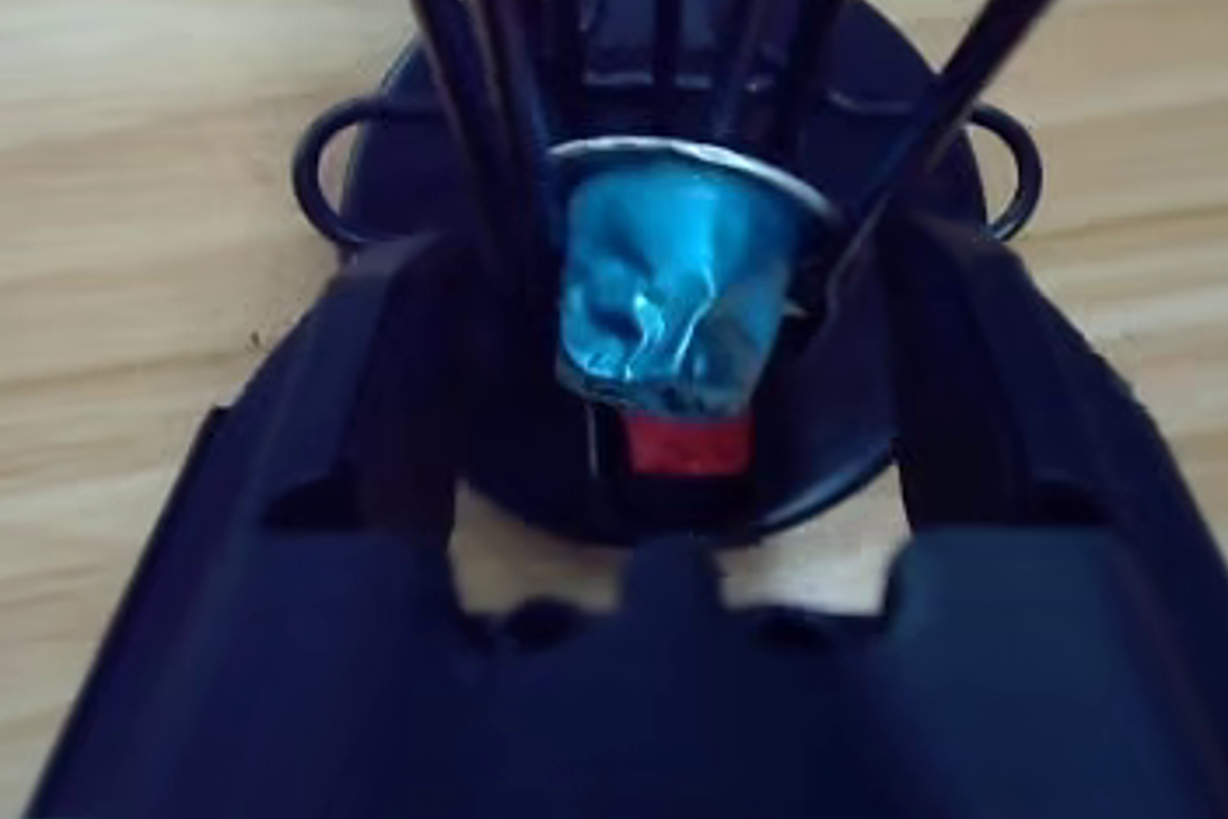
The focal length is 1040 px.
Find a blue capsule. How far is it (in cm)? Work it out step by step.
Location: (673, 274)
Endpoints: (690, 145), (690, 418)
Span in the image = 418 − 145 = 273 px
Physical span ≈ 3.0 cm
Depth = focal length × physical span / span in the image = 1040 × 3.0 / 273 = 11.4 cm
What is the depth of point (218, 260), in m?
0.178
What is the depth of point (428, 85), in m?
0.173
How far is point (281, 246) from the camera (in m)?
0.179
